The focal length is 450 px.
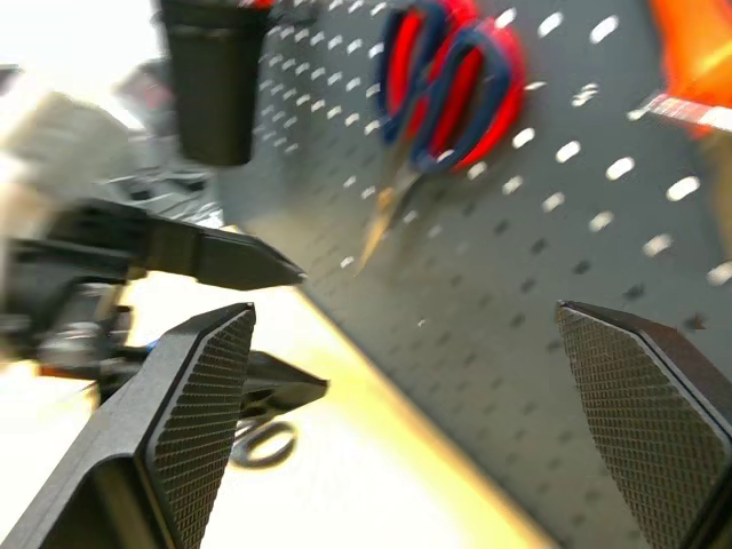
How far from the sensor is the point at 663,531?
0.070 meters

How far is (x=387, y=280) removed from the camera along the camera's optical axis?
32.5 cm

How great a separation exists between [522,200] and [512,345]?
0.081m

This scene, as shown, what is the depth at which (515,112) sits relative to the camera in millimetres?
193

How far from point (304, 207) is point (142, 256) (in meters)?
0.221

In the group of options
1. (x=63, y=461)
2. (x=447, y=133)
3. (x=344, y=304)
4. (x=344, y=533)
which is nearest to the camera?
(x=63, y=461)

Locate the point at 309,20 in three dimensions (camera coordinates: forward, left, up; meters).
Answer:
(0.304, 0.036, 0.175)

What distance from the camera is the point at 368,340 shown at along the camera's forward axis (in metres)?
0.381

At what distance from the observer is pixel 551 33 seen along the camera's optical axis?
17.3cm

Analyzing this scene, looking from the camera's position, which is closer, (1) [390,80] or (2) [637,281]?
(2) [637,281]

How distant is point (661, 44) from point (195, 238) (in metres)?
0.188

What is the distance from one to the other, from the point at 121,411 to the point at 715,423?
3.24 inches

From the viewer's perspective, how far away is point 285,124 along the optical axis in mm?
379

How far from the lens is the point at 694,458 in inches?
2.45

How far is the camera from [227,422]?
8.6cm

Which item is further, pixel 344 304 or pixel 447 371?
pixel 344 304

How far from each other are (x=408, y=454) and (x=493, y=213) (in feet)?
0.605

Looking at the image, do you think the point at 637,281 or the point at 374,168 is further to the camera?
the point at 374,168

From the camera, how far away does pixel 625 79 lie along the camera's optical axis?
156 millimetres

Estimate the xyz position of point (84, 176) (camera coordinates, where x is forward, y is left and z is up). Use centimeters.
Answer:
(15.3, 9.6, 3.4)

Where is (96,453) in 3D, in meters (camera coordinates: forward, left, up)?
(0.058, 0.035, -0.023)

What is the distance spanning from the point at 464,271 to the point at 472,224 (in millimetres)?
30

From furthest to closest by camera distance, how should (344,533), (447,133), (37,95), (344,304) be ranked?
(344,304) → (344,533) → (447,133) → (37,95)
